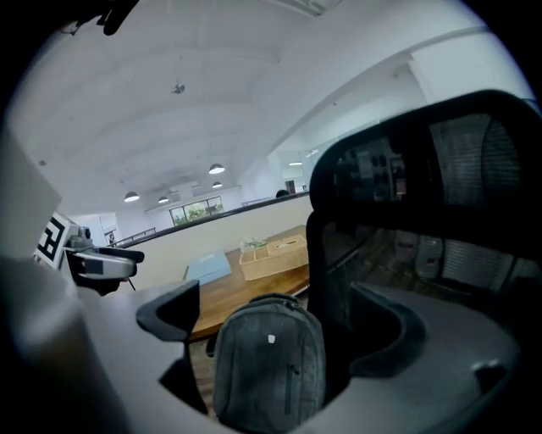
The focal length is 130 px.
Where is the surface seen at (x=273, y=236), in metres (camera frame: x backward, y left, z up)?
(-1.021, -0.013, -0.136)

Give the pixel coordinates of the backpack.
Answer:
(269, 364)

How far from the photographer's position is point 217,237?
859 mm

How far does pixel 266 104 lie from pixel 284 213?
2.69 metres

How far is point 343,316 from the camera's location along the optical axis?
9.39 inches

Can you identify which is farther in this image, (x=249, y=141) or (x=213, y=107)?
(x=249, y=141)

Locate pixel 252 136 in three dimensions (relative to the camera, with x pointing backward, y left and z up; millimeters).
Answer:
(-3262, 560, 2377)

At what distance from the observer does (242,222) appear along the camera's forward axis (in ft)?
3.05

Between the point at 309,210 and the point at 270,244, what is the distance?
0.70m

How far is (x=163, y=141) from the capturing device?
8.901ft

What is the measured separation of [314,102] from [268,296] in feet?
7.01

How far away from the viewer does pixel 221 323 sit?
0.32 metres

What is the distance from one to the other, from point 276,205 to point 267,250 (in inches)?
20.69

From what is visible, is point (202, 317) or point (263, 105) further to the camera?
point (263, 105)

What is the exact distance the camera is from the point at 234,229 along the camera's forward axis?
0.91m

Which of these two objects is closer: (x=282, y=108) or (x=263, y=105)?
(x=282, y=108)

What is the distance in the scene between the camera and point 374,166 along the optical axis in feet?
0.51

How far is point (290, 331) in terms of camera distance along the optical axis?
27.2 cm
